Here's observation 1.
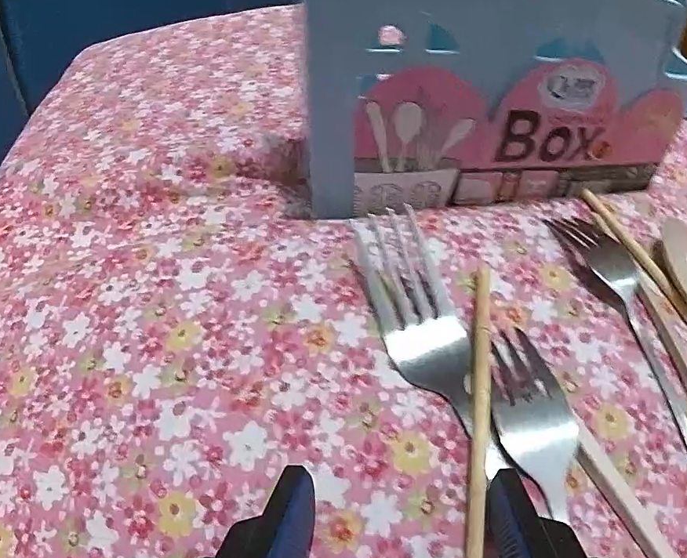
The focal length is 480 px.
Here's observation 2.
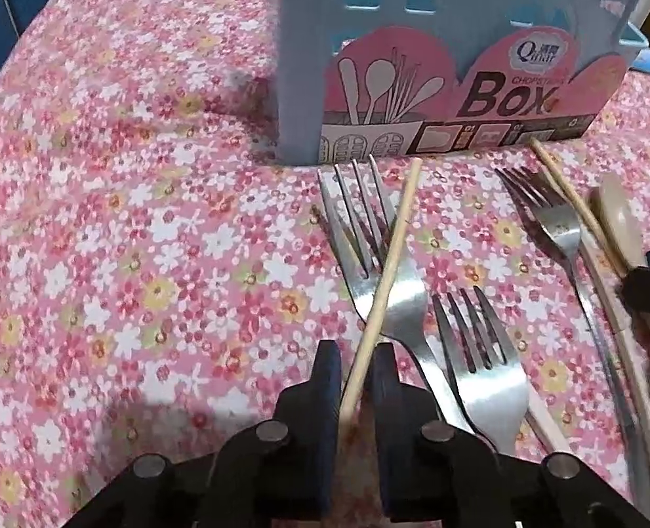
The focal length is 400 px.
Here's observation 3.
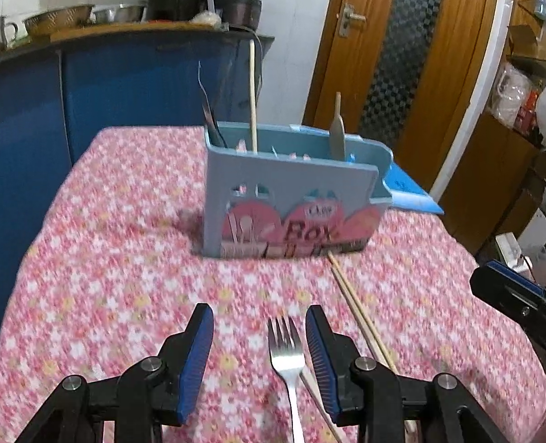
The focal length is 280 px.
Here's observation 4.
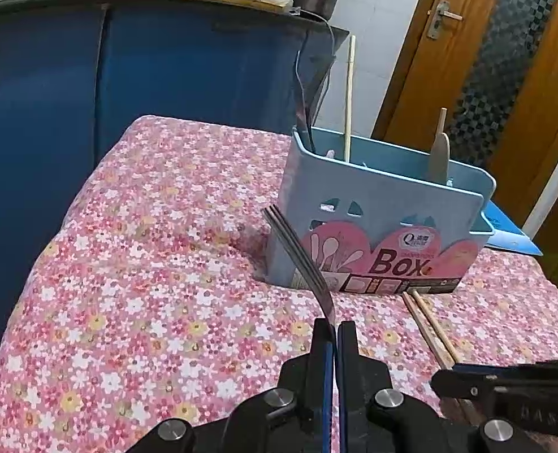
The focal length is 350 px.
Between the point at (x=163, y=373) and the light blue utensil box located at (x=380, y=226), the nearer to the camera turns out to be the point at (x=163, y=373).
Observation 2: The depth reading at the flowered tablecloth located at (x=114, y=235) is 14 centimetres.
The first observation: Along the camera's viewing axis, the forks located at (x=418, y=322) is 16 centimetres out.
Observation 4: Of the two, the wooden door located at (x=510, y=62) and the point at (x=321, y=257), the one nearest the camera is the point at (x=321, y=257).
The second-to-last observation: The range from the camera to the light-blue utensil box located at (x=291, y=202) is 23 centimetres.
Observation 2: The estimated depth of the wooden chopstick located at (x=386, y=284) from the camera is 14 centimetres.
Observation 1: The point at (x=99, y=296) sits 17 centimetres from the camera.
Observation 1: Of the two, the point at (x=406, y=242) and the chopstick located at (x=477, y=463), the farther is the point at (x=406, y=242).
